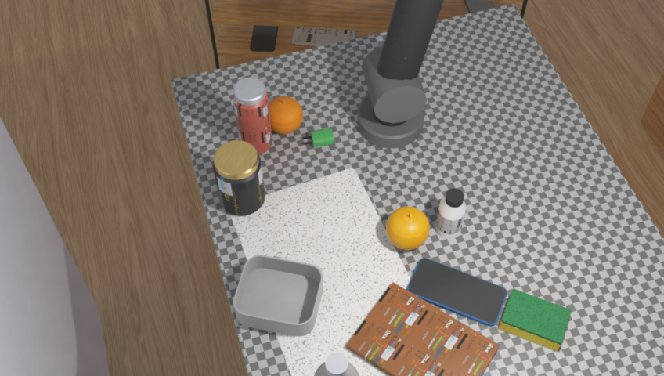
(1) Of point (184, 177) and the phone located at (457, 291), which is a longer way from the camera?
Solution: Point (184, 177) is the more distant one.
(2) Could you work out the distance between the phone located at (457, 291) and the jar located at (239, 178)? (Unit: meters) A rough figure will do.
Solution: About 0.4m.
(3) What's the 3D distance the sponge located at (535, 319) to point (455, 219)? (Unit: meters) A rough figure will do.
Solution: 0.2m or so.
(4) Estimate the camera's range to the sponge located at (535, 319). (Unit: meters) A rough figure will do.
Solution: Its depth is about 1.3m.
